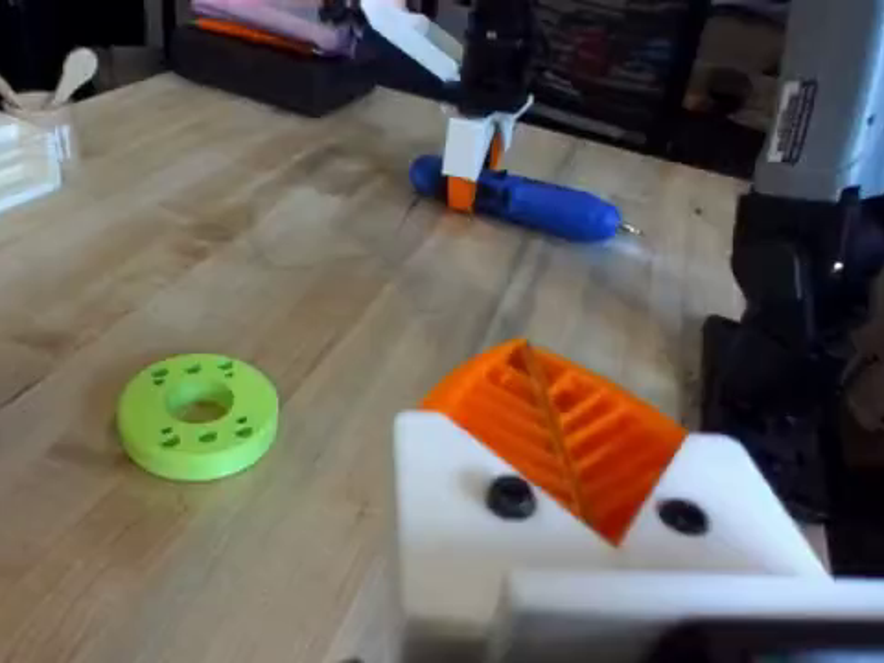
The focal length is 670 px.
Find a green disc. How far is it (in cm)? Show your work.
Pixel: (199, 402)
Endpoints: (118, 417), (277, 417)
Size in the image = 277 - 118 = 159 px
Real size ≈ 8.8 cm
Depth = focal length · real size / size in the image = 670 · 8.8 / 159 = 37.1 cm
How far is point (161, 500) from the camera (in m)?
0.359
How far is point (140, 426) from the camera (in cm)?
37.1
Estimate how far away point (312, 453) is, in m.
0.400
